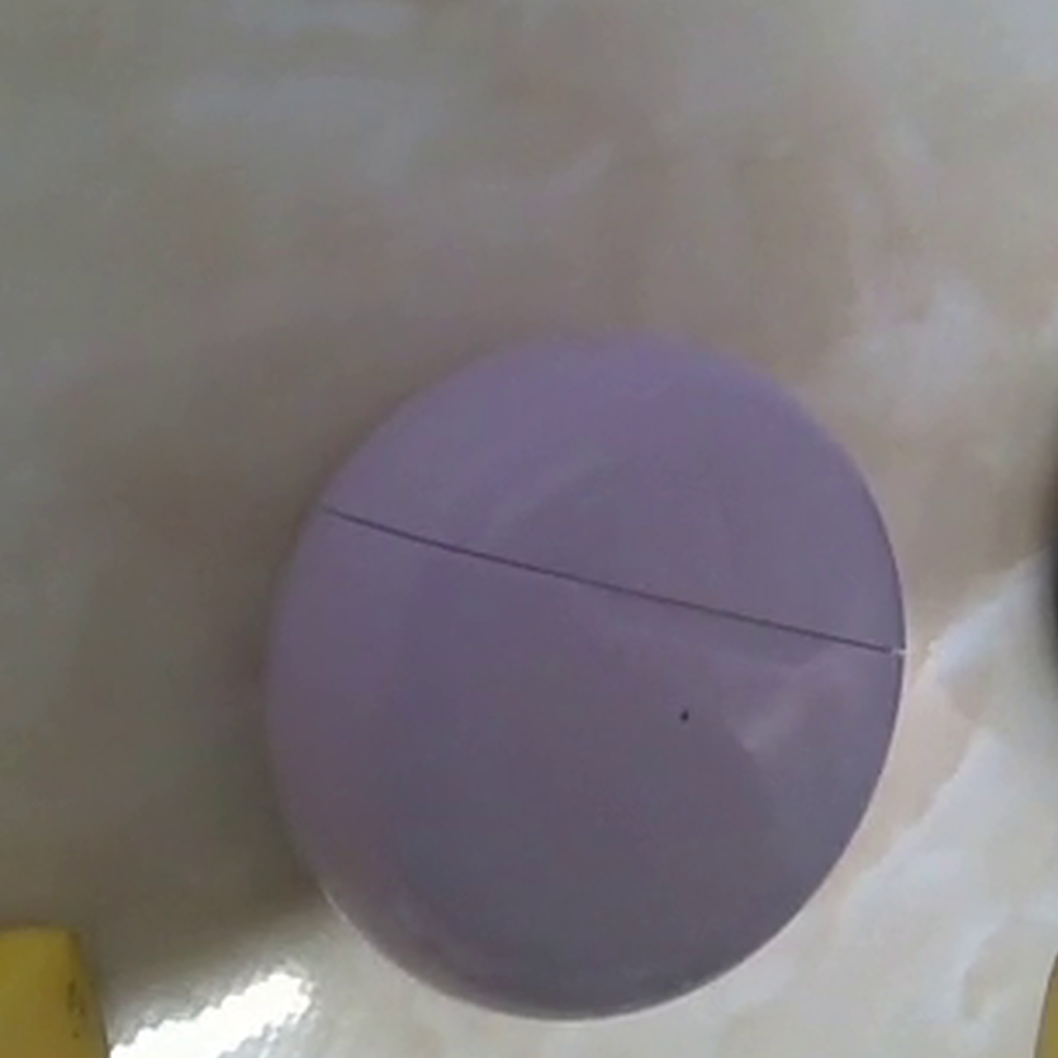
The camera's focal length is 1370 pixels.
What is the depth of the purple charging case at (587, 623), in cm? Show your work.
Actual size ~ 4.6 cm
Opposite edges: (587, 344), (587, 1014)
Size in pixels = 1014 - 344 = 670 px
Distance from the camera = focal length * actual size / size in pixels = 1370 * 4.6 / 670 = 9.4 cm
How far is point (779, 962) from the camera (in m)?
0.13
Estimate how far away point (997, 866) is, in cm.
14.2
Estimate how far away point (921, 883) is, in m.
0.14
